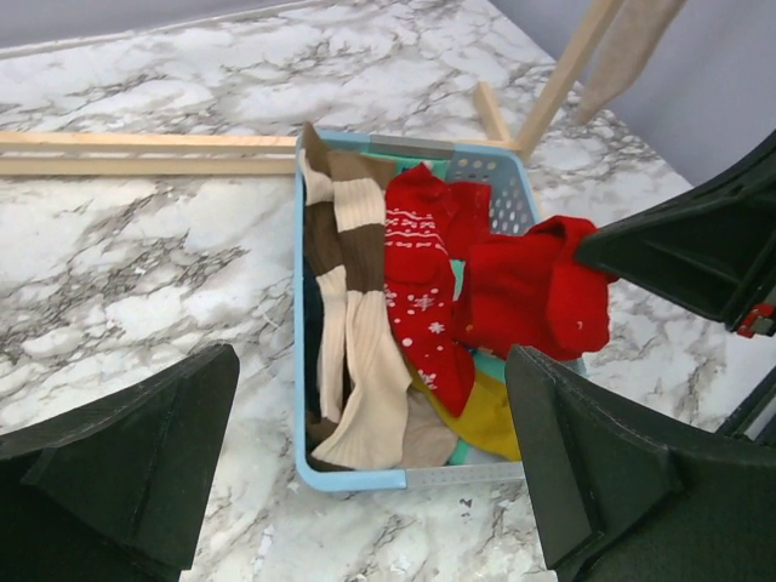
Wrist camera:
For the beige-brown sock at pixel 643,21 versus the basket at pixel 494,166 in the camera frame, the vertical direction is up.
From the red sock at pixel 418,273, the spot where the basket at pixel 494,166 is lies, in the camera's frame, 7.7 centimetres right, 10.7 centimetres up and 7.2 centimetres forward.
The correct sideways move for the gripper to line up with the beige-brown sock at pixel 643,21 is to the right.
